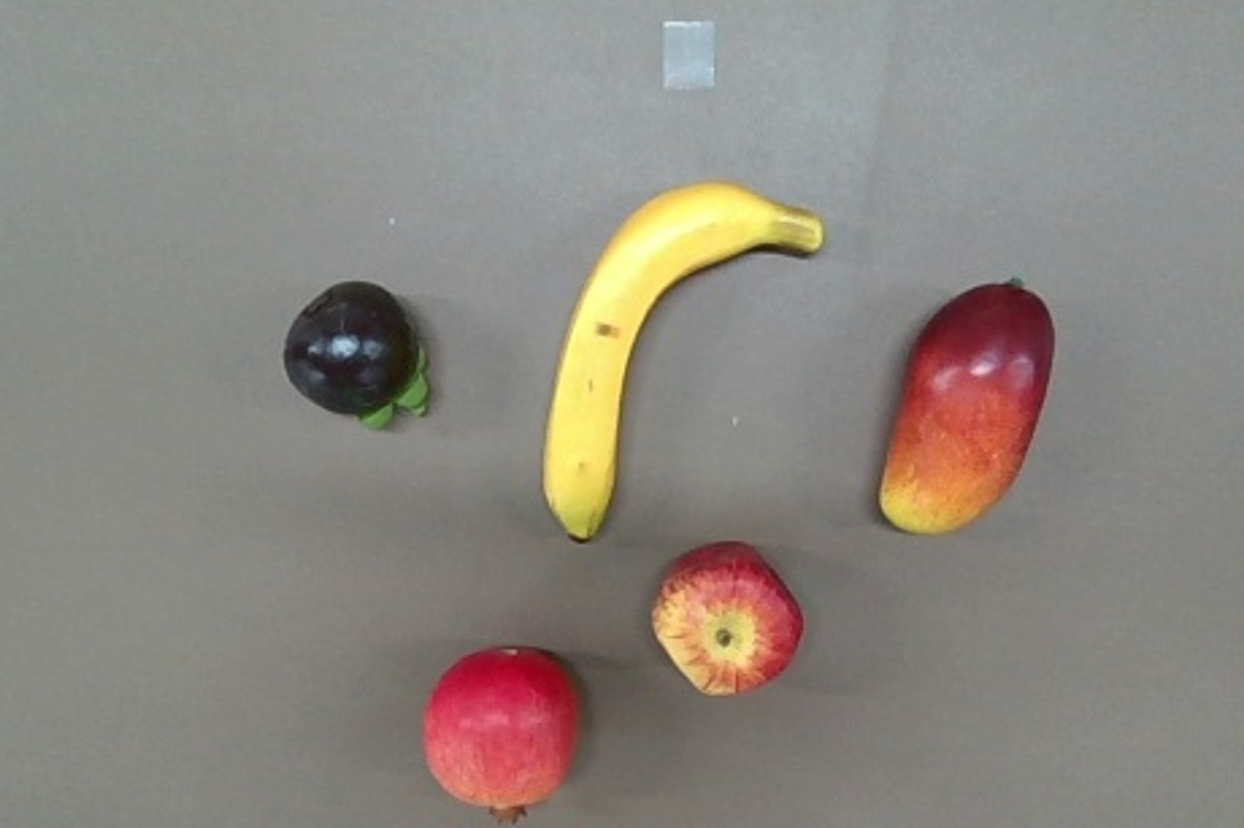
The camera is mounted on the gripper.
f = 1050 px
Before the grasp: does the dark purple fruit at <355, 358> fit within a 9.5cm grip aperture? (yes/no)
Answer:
Yes.
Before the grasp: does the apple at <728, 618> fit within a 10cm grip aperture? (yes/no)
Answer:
Yes.
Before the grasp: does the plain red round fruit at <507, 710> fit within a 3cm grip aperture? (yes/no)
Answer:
No.
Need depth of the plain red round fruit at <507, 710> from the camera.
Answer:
49.5cm.
